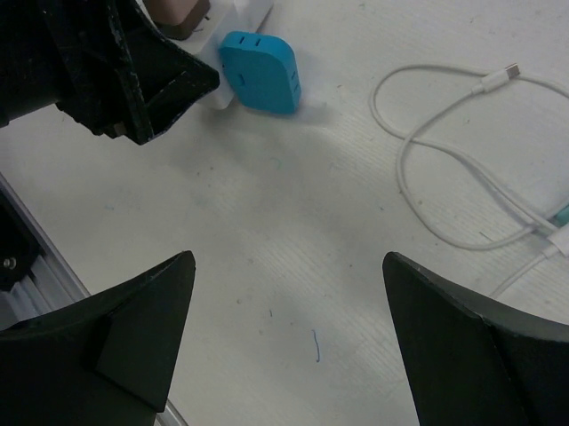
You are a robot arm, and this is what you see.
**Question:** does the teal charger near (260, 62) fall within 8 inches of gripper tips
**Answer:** yes

